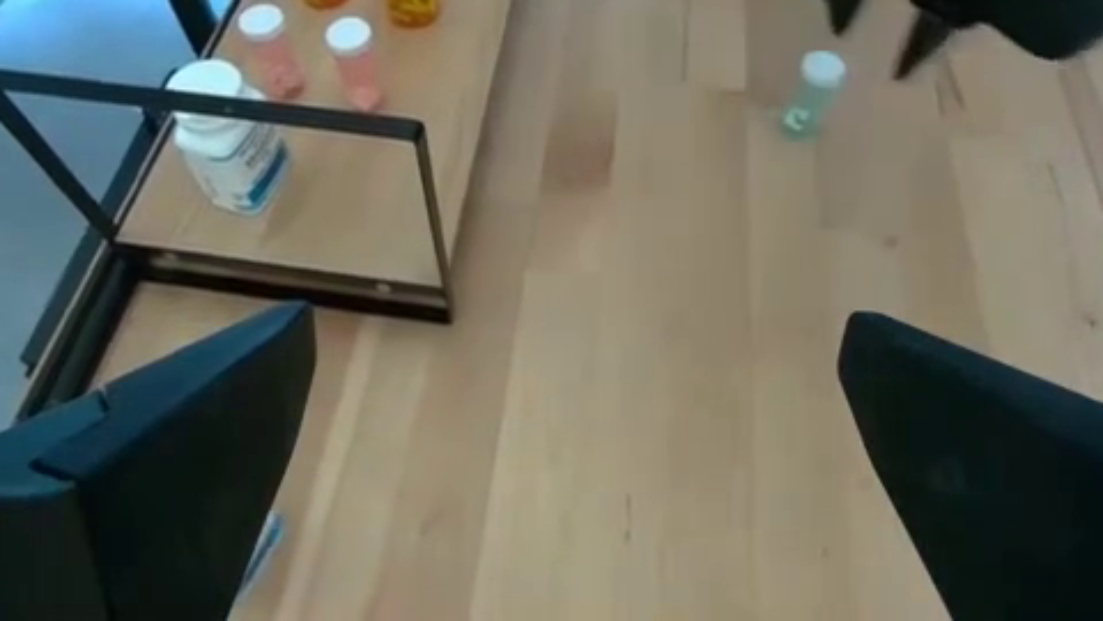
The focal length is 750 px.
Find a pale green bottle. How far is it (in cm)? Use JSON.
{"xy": [816, 90], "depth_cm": 49.5}
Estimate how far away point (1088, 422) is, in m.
0.069
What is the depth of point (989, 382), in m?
0.078
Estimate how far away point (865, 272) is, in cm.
47.0
